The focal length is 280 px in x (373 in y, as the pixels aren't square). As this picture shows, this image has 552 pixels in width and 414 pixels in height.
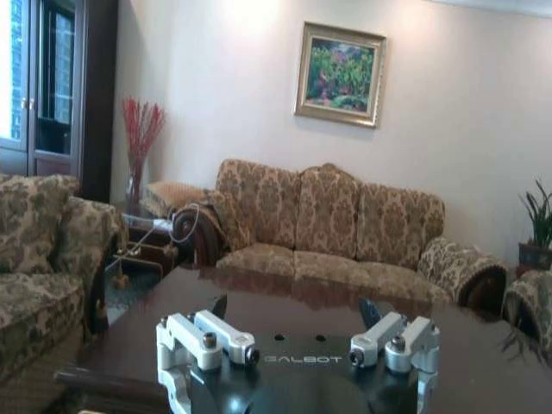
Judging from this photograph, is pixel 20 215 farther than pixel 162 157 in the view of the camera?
No

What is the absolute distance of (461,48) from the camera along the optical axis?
2688 mm

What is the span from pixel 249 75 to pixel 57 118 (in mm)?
1744

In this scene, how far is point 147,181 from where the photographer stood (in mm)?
2822

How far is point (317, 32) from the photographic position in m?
2.675

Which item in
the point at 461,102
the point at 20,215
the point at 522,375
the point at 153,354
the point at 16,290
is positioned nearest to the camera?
the point at 153,354

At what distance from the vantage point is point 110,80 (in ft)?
8.900

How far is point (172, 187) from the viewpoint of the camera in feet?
7.973

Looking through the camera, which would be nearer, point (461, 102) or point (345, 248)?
point (345, 248)

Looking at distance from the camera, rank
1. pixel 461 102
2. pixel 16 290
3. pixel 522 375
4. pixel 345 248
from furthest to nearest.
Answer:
pixel 461 102, pixel 345 248, pixel 16 290, pixel 522 375

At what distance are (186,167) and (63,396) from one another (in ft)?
5.986

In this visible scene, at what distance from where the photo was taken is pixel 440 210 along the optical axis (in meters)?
2.457

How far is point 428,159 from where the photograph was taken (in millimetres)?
2746

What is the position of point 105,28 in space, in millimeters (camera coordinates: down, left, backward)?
(-1253, 1608, -2579)

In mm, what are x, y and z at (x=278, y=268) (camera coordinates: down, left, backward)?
(300, 8, -1900)

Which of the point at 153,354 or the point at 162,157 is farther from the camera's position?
the point at 162,157

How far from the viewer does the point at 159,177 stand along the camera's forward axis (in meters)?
2.831

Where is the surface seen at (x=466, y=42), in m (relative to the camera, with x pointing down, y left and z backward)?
(-1.207, -1.805, -2.686)

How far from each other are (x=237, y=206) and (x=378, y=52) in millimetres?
1740

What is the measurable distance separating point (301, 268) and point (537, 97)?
2.705 meters

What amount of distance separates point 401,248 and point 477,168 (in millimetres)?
1093

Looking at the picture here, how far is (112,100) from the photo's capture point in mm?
2769

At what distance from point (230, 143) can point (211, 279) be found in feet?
5.377
